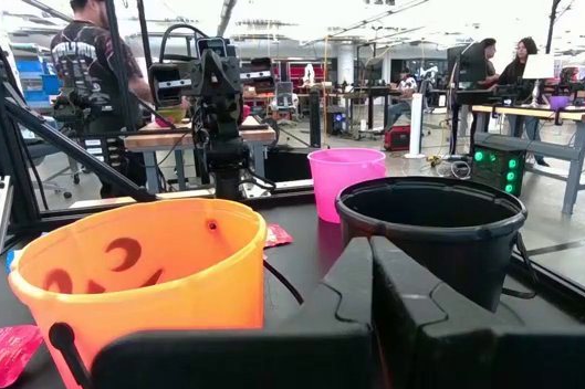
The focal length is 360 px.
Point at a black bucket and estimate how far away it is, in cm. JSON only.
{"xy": [448, 237], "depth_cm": 27.1}
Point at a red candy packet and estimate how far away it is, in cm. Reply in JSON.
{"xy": [8, 346], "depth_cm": 32.2}
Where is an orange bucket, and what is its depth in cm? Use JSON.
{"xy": [150, 265], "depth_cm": 36.2}
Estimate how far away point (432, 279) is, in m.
0.077
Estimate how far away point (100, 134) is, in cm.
192.8
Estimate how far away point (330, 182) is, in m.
0.638
